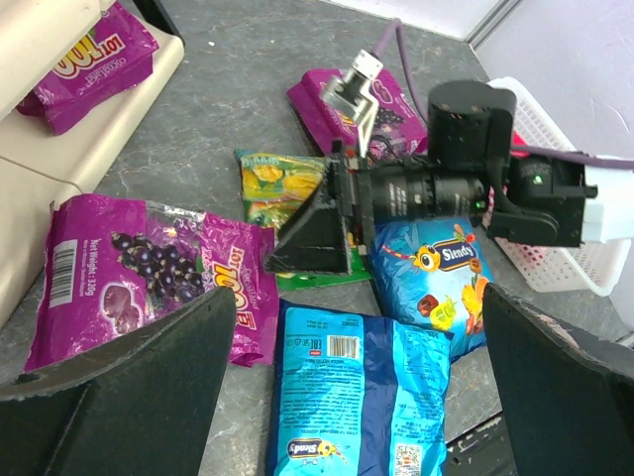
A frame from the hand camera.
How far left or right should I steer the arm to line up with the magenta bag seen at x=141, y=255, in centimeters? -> 16.5 cm to the left
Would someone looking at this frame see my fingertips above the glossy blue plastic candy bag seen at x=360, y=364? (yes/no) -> yes
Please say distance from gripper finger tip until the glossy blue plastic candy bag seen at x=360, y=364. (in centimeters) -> 27.3 cm
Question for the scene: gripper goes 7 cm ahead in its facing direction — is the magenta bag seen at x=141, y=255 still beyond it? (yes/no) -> yes
